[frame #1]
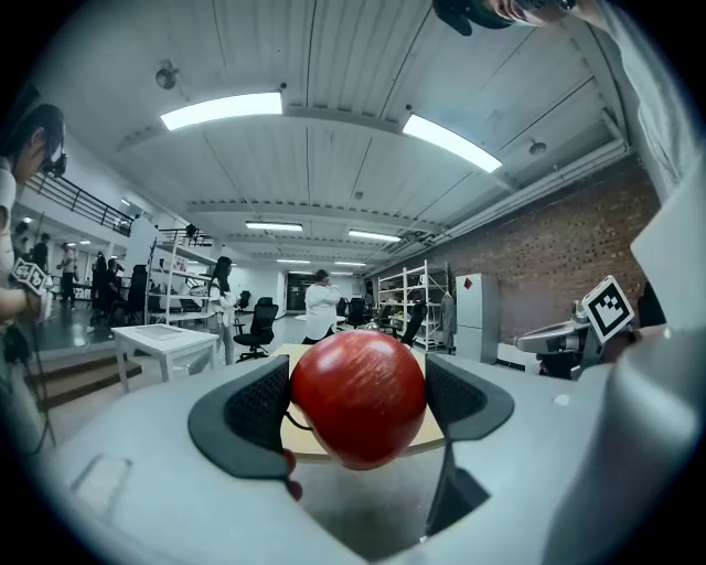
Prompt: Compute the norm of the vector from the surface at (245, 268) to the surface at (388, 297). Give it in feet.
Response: 15.5 feet.

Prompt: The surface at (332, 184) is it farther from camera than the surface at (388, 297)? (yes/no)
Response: No.

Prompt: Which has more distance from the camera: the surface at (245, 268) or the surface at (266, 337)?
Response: The surface at (245, 268).

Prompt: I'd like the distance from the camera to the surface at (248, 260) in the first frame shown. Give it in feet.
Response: 16.0 feet.

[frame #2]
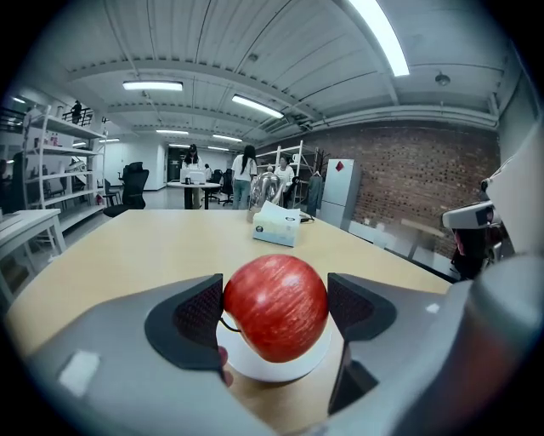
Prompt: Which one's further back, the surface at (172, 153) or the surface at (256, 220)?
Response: The surface at (172, 153).

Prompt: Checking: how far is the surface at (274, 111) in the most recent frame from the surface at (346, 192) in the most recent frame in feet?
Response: 7.3 feet.

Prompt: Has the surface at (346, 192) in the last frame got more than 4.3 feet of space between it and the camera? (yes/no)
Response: Yes.

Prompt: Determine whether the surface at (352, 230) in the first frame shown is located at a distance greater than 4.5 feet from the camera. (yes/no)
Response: Yes.

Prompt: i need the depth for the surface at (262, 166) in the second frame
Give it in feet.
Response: 13.9 feet.

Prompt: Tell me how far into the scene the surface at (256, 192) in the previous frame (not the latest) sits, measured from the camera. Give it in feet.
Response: 7.9 feet.

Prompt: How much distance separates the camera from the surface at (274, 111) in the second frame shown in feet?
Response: 7.5 feet.

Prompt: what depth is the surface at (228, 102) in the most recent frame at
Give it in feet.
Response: 8.2 feet.

